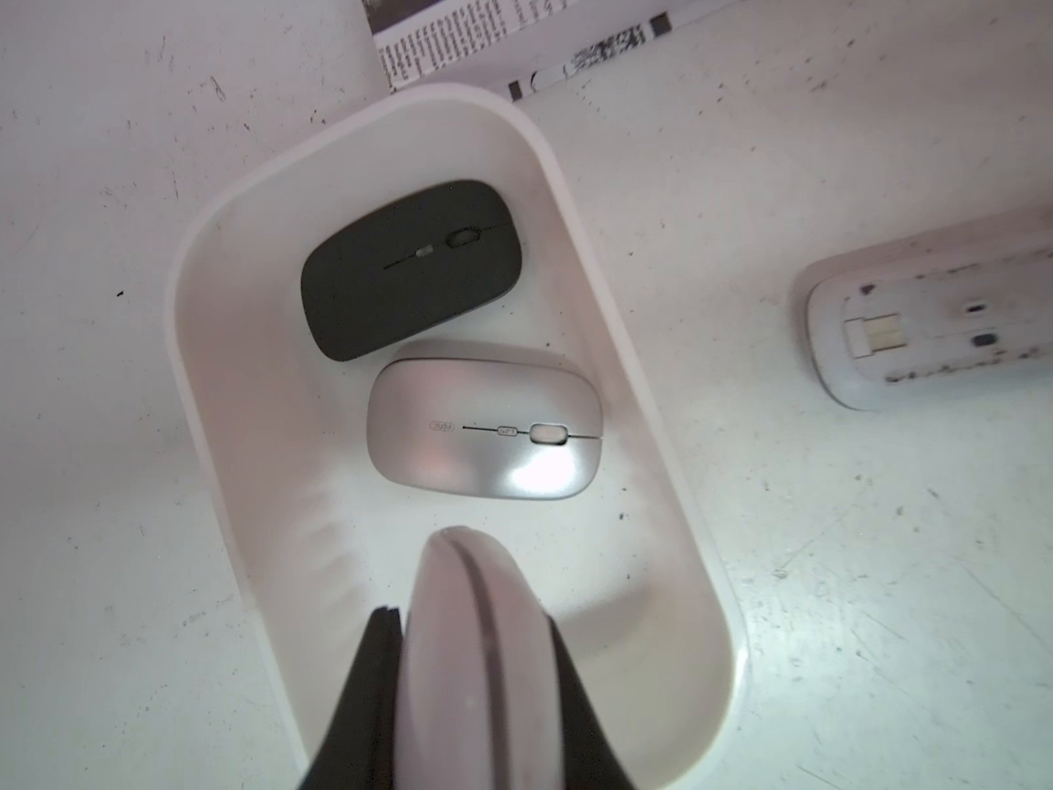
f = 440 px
gripper aperture needed for the silver mouse @ (478, 429)?
A: 0.7 cm B: 5.6 cm C: 1.3 cm D: 2.8 cm

B: 5.6 cm

How wide is the black mouse @ (430, 256) from the gripper's point of view?
A: 12.2 cm B: 5.8 cm

B: 5.8 cm

From end to end, how long is the silver mouse @ (478, 429)?
A: 5.1 cm B: 2.4 cm C: 10.9 cm D: 23.5 cm

C: 10.9 cm

How far is the silver mouse @ (478, 429) located from the black mouse @ (430, 256)?
A: 7.8 cm B: 14.2 cm C: 4.2 cm

A: 7.8 cm

Next: overall length of the black mouse @ (430, 256).
A: 10.9 cm B: 3.8 cm C: 6.4 cm

A: 10.9 cm

depth of the black mouse @ (430, 256)
A: 20.3 cm B: 14.2 cm C: 10.0 cm

A: 20.3 cm

